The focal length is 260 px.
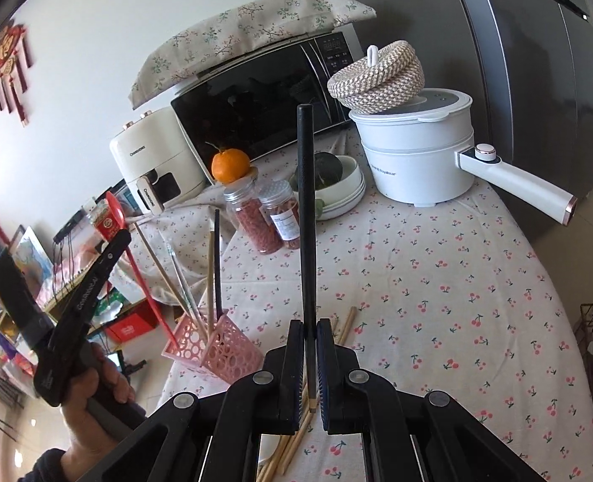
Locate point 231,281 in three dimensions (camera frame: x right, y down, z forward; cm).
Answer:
(-12.6, 7.7, 48.2)

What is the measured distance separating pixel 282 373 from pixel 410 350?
0.24 m

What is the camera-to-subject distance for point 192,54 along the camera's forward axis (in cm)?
42.9

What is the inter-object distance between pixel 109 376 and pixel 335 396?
207mm

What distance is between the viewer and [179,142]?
64.6 cm

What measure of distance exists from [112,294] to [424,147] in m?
1.05

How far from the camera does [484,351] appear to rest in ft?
0.69

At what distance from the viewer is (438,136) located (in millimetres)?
330

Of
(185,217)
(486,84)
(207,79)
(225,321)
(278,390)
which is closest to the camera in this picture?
(278,390)

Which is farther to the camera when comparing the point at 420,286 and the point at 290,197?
the point at 290,197

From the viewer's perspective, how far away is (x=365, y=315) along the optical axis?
320mm

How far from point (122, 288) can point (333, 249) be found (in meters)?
0.73

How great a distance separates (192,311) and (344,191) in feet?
1.08

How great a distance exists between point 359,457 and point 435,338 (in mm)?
160

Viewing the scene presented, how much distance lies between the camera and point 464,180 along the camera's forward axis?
0.38 metres

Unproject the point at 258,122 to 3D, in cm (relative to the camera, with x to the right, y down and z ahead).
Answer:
(-9.5, -29.0, 58.0)

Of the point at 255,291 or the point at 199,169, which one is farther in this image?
the point at 199,169

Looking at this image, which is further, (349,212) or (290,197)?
(349,212)

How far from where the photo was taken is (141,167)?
608mm

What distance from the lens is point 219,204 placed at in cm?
68.4

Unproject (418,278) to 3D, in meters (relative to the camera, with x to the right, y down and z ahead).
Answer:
(0.170, 0.051, 0.329)

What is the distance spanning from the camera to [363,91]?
0.34m

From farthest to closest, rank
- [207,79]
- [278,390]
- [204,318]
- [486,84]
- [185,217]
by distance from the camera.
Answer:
[185,217]
[207,79]
[486,84]
[204,318]
[278,390]
